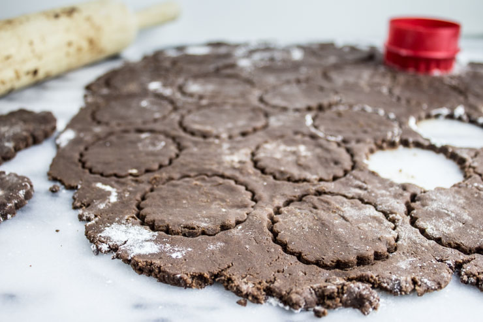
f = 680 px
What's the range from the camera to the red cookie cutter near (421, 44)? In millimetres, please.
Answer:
Approximately 575 millimetres
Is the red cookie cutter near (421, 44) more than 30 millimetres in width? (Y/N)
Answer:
Y
